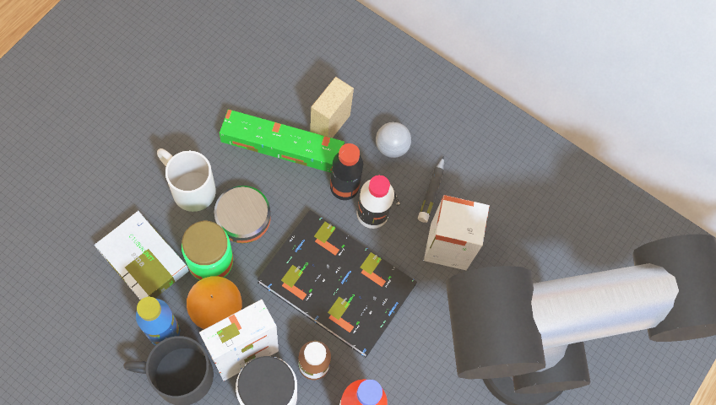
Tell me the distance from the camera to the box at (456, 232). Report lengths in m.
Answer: Close to 1.26 m.
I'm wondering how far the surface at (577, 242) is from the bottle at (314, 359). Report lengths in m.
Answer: I'd say 0.47 m.
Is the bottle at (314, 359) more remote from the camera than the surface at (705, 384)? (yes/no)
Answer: No.
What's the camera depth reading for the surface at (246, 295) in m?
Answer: Maybe 1.34 m.
